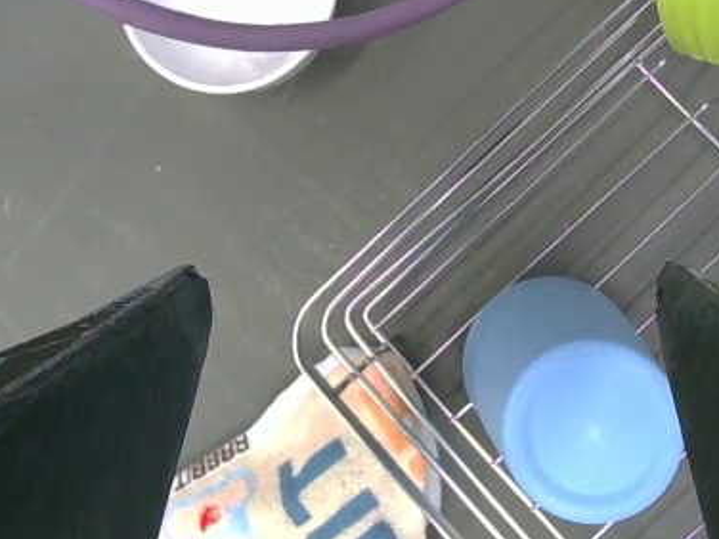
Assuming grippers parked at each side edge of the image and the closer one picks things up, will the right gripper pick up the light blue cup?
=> Yes.
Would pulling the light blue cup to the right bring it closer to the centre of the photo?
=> No.
